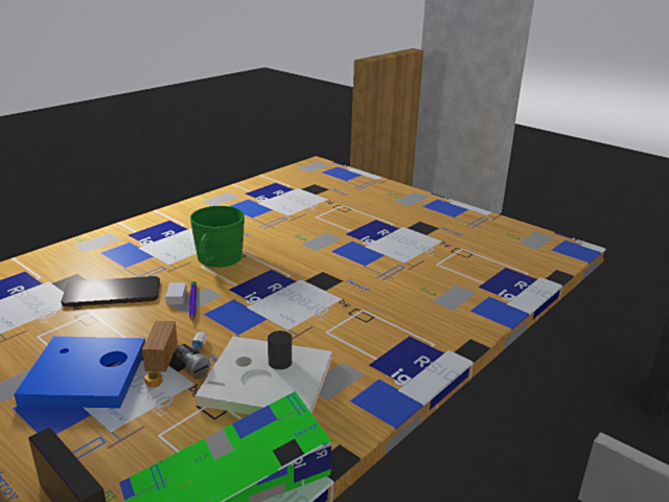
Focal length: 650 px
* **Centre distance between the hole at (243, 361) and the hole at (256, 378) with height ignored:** 4.0 cm
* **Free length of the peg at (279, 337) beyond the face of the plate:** 3.9 cm
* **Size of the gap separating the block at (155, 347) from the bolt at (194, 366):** 0.7 cm
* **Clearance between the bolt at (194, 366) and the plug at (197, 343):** 1.1 cm
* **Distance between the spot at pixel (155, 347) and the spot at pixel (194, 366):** 6.0 cm
